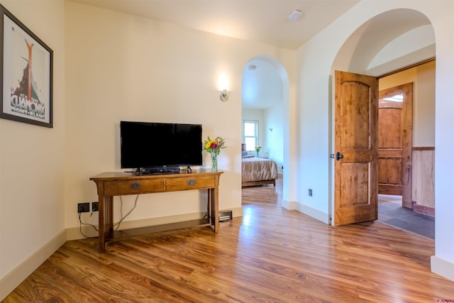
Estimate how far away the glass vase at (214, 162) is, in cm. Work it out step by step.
Edge pixels: (213, 151), (214, 171)
Physical size ~ 26.2 cm
Size in the image = sqrt((214 - 213)**2 + (171 - 151)**2) = 20 px
Focal length ~ 200 px
Distance from the camera = focal length * physical size / size in the image = 200 * 26.2 / 20 = 262.0 cm
